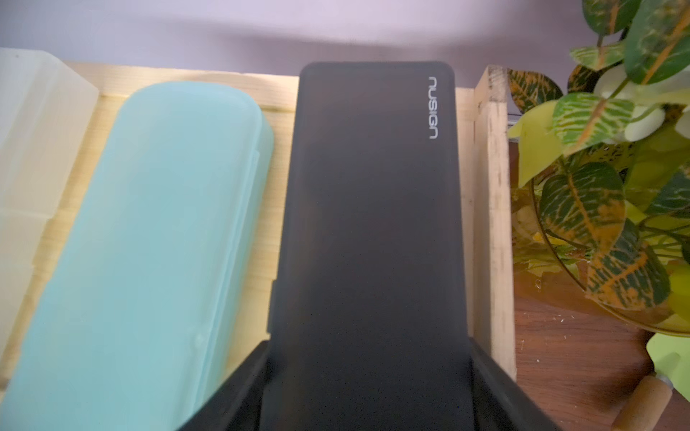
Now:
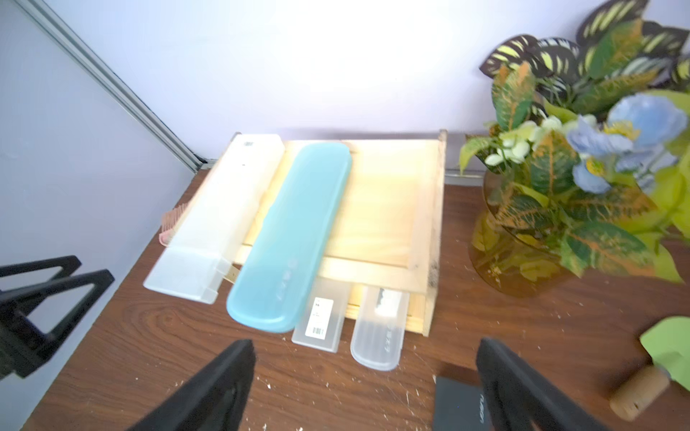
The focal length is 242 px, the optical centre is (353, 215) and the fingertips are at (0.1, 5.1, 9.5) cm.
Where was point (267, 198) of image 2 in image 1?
[57, 233]
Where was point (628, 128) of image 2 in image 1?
out of view
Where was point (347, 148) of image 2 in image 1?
[254, 99]
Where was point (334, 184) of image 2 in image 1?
[231, 204]
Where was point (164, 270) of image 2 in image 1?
out of view
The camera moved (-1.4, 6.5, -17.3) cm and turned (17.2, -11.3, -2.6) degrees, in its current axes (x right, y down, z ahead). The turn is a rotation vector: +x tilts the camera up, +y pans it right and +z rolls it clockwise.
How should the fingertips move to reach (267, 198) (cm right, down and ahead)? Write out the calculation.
In image 1: (57, 233)
Lens distortion: small
Corrected for the turn = (57, 233) rotated by (-17.2, 11.3, 2.6) degrees = (141, 288)
Disparity in x = 141 - 267 = -126 px
Pixels from centre = 141 - 353 = -212 px
Depth = (focal length * move right - pixels from centre * move ahead) / disparity = (242 * (-1.4) - (-212) * (-17.3)) / (-126) = (-338.8 - 3667.6) / (-126) = -4006.4 / (-126) = 31.8 cm
Right of the camera = (x - centre x) * depth / focal length = (267 - 353) * 31.8 / 242 = -11.3 cm
Down from the camera = (y - centre y) * depth / focal length = (198 - 215) * 31.8 / 242 = -2.2 cm
From the fingertips = (right, down, depth) - fingertips = (-11.3, -2.2, 31.8) - (0.1, 5.1, 9.5) = (-11.4, -7.3, 22.3) cm
Would the fingertips close on that exact spot? no
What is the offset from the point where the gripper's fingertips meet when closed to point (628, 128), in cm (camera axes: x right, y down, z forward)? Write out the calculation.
In image 1: out of view, so can't triangulate
Estimated depth ~ 19.1 cm
Right of the camera ~ 21.8 cm
Down from the camera ~ -6.5 cm
From the fingertips = (right, down, depth) - fingertips = (21.8, -6.5, 19.1) - (0.1, 5.1, 9.5) = (21.7, -11.6, 9.6) cm
Would the fingertips close on that exact spot? no
